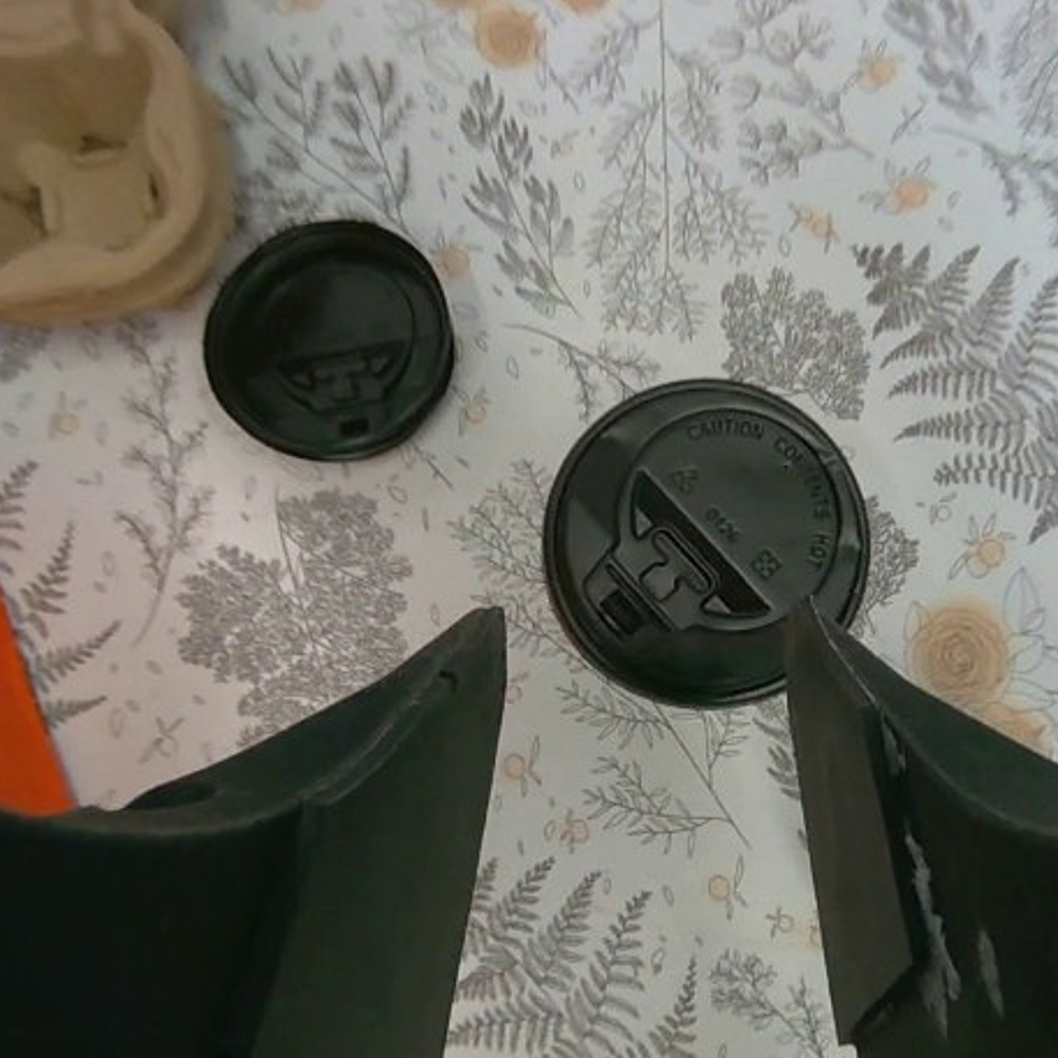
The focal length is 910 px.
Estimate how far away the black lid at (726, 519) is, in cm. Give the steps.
Physical size ~ 8.6 cm
Edges: (584, 653), (821, 431)
Apparent size = sqrt((821 - 584)**2 + (653 - 431)**2) = 325 px
Distance from the camera = focal length * physical size / apparent size = 910 * 8.6 / 325 = 24.1 cm
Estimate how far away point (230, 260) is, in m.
0.366
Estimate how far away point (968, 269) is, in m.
0.381
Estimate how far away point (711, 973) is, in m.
0.332
